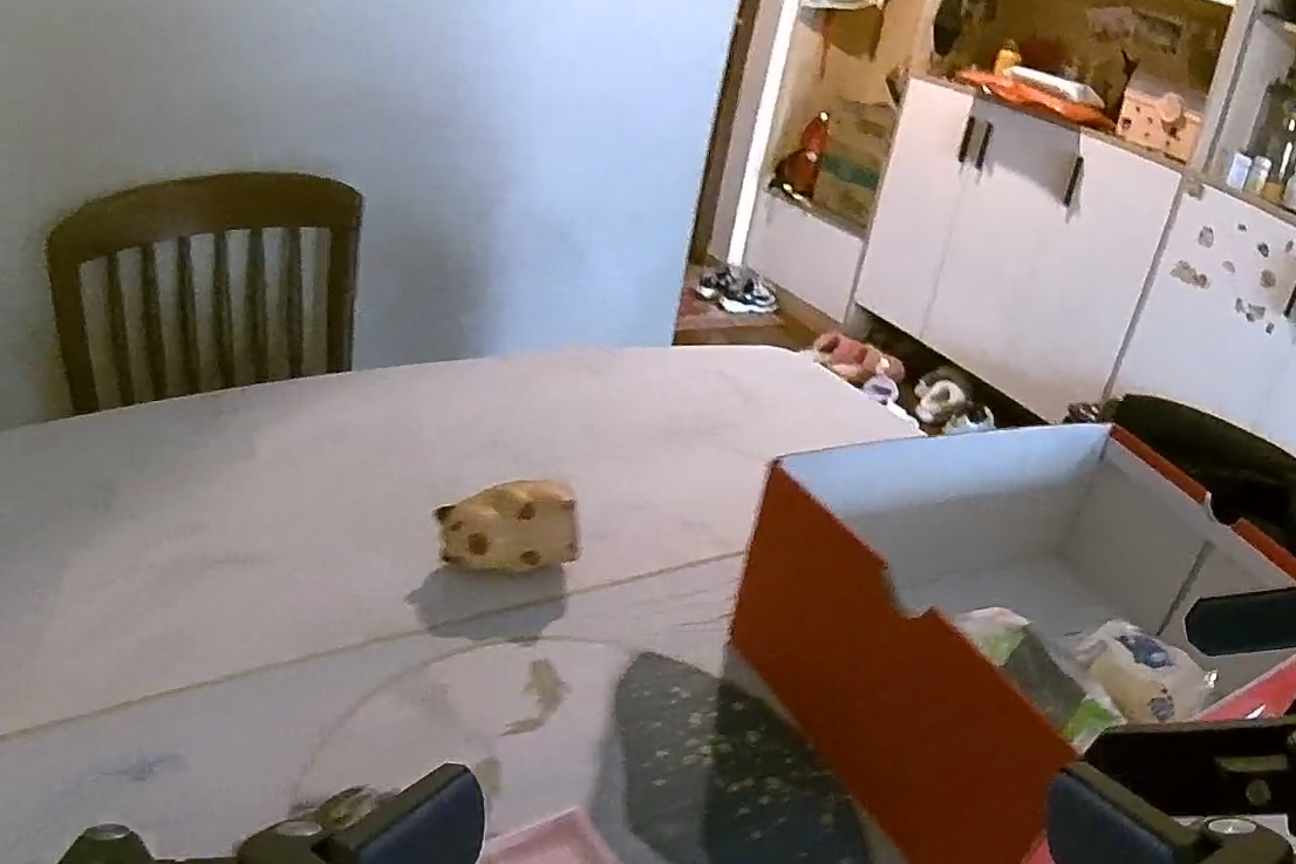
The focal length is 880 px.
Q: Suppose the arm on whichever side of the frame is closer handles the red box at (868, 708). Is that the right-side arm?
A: yes
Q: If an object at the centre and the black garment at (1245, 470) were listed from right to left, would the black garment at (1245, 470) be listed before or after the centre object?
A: before
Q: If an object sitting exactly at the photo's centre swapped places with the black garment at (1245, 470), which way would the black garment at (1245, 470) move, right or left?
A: left
